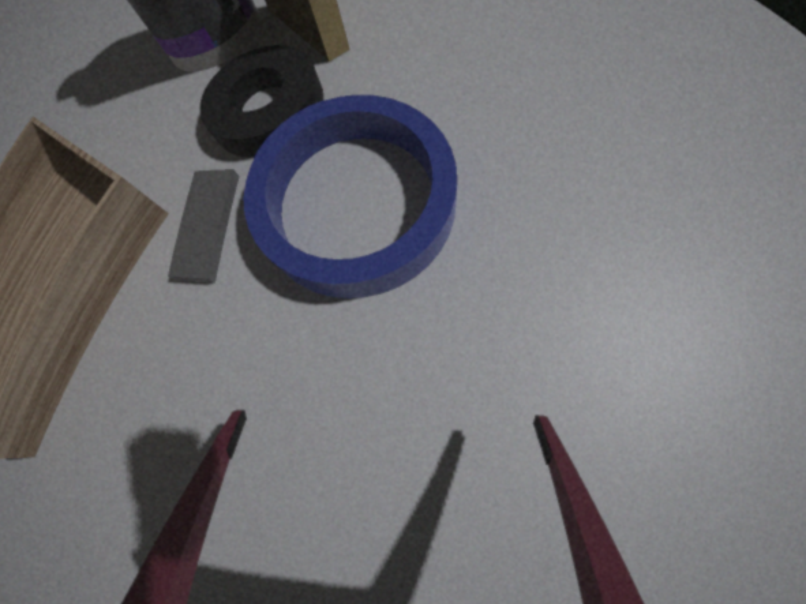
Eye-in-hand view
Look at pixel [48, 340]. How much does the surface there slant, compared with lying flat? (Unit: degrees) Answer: 90 degrees
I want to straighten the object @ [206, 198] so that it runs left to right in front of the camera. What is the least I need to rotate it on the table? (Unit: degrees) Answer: 84 degrees
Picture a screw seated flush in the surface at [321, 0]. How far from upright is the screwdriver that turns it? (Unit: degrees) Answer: 90 degrees
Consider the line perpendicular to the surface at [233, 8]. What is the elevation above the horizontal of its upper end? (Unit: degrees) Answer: 0 degrees
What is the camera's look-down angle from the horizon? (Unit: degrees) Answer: 75 degrees
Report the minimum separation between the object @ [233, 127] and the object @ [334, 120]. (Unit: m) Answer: 0.004 meters
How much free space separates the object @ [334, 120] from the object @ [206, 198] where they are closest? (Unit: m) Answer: 0.018 meters
